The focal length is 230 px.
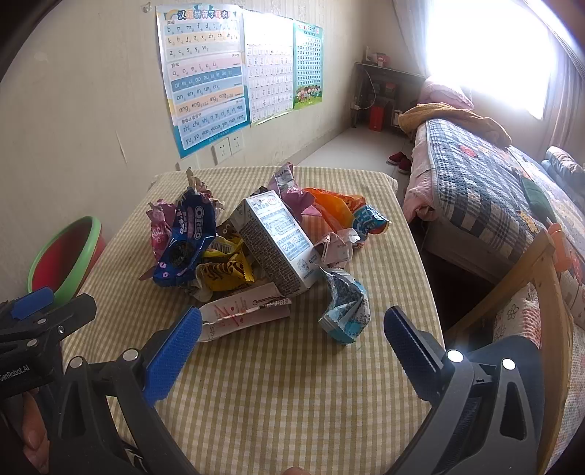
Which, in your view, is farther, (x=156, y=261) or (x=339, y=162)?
(x=339, y=162)

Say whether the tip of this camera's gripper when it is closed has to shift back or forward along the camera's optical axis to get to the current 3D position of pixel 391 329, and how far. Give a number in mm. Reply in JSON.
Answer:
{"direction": "back", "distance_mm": 33}

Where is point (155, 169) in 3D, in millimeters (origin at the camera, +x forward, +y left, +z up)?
(611, 455, 252)

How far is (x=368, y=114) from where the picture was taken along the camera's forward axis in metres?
1.998

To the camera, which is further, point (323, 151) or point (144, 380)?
point (323, 151)

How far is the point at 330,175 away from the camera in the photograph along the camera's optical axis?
17.63 inches

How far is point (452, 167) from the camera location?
1.349 feet

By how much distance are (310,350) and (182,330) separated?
162 mm

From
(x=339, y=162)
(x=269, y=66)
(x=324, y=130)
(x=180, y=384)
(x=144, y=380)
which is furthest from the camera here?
(x=324, y=130)

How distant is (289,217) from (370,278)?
0.422 ft

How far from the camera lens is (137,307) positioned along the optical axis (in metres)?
0.240

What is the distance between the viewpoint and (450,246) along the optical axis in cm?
41.2

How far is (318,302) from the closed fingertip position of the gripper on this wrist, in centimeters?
13.0

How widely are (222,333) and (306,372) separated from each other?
0.299 ft

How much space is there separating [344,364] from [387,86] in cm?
257.5

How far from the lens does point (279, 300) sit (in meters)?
0.223

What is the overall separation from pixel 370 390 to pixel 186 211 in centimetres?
28.2

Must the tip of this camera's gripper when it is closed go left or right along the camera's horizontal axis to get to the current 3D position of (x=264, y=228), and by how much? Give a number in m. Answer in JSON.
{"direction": "left", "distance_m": 0.029}

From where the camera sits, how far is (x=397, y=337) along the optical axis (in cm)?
8.8

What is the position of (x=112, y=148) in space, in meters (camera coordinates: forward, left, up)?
(0.440, 0.515, 0.277)

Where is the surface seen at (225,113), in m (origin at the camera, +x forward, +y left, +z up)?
(0.759, 0.273, 0.531)

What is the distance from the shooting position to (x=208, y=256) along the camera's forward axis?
24.5 centimetres

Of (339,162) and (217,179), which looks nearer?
(217,179)

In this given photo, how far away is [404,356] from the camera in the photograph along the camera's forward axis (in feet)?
0.260

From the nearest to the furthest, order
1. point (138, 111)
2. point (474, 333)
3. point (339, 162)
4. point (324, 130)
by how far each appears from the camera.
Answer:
point (474, 333) < point (138, 111) < point (339, 162) < point (324, 130)

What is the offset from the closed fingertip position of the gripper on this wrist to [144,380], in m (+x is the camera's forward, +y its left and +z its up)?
(-0.075, 0.053, -0.010)

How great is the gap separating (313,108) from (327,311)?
1.510 m
